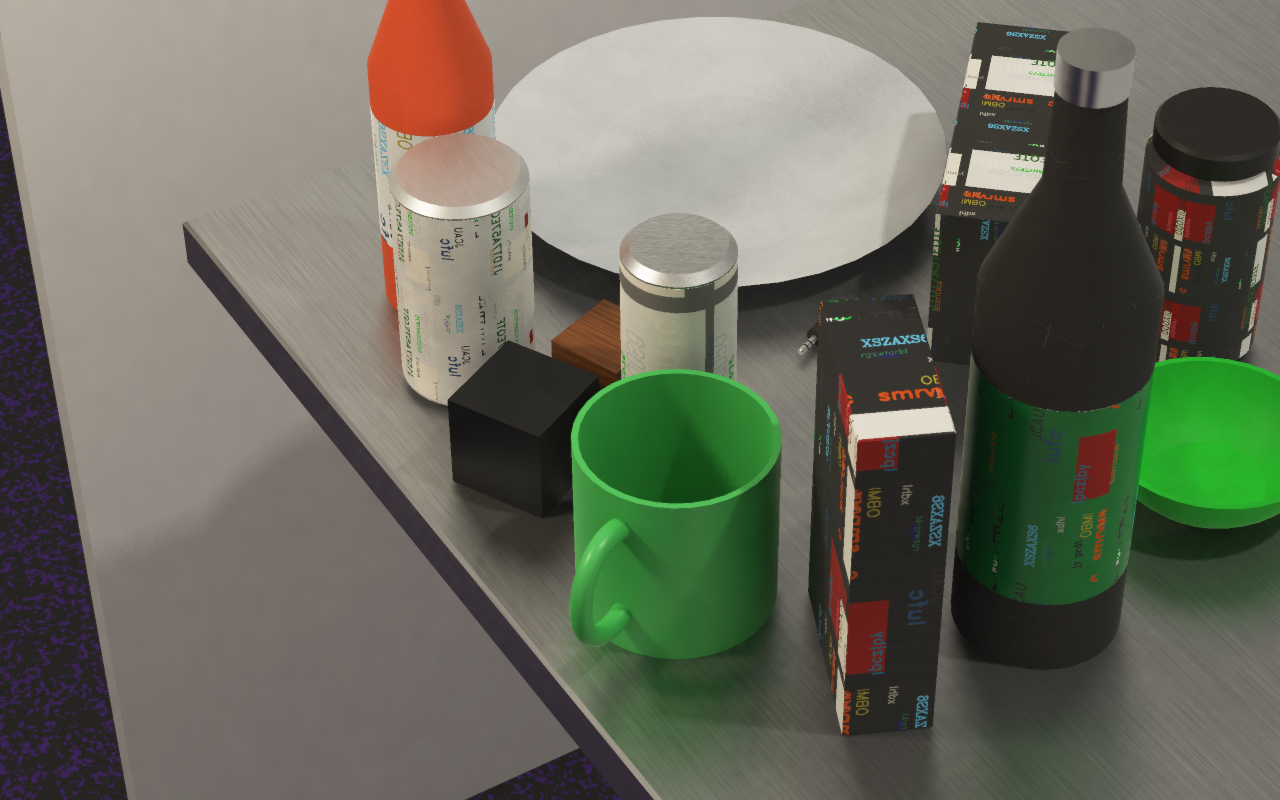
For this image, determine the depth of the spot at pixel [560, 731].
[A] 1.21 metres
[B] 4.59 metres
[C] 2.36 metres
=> [C] 2.36 metres
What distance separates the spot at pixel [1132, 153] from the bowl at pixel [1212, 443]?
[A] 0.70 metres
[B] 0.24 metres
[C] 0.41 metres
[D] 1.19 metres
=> [B] 0.24 metres
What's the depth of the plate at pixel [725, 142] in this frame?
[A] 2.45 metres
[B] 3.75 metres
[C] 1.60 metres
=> [C] 1.60 metres
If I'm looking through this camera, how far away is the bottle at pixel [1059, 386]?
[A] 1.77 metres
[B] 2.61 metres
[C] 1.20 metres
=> [C] 1.20 metres
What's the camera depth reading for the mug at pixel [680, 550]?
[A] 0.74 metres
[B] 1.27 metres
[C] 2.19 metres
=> [B] 1.27 metres
